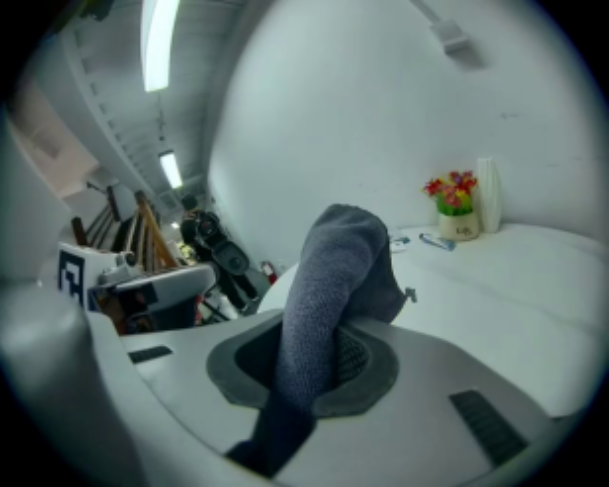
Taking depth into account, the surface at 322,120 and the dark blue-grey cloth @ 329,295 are 71.2 centimeters apart.
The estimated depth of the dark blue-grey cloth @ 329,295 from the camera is 7.8 centimeters.
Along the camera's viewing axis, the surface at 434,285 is 25.3 centimeters out.
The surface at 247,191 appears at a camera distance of 138.7 centimeters.
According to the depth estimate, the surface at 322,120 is 51.9 centimeters from the camera.
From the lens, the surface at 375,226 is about 11.0 centimeters away.
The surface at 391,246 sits 43.3 centimeters from the camera.
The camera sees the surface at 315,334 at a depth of 6.9 centimeters.
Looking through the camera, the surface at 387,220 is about 56.6 centimeters away.
